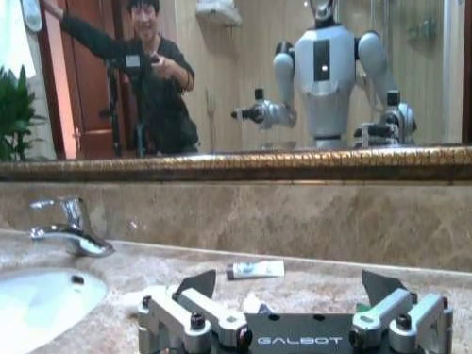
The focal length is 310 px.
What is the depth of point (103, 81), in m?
2.308
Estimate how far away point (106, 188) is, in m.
0.848
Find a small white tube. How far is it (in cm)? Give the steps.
Location: (267, 268)
Edges: (226, 271), (283, 268)
Apparent size = √((283 - 226)² + (271 - 268)²) = 57 px
Real size ≈ 11.4 cm
Depth = focal length × real size / apparent size = 310 × 11.4 / 57 = 62.0 cm
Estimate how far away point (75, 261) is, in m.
0.784
